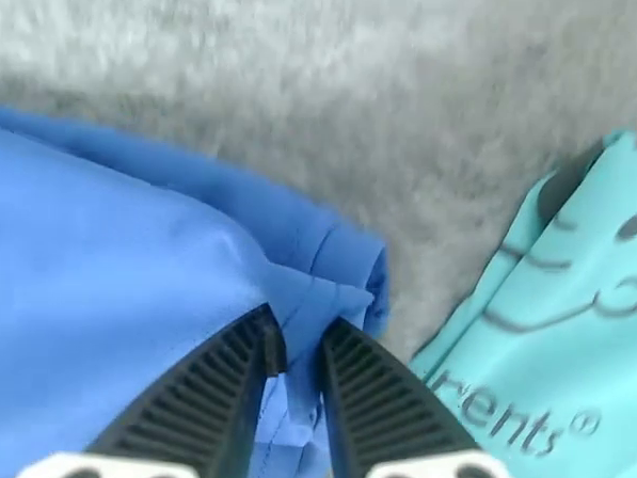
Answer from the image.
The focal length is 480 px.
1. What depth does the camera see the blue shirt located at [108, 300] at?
141 millimetres
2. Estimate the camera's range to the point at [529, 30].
162 millimetres
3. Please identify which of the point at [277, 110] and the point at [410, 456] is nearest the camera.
the point at [410, 456]
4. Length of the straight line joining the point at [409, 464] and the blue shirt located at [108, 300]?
101 millimetres
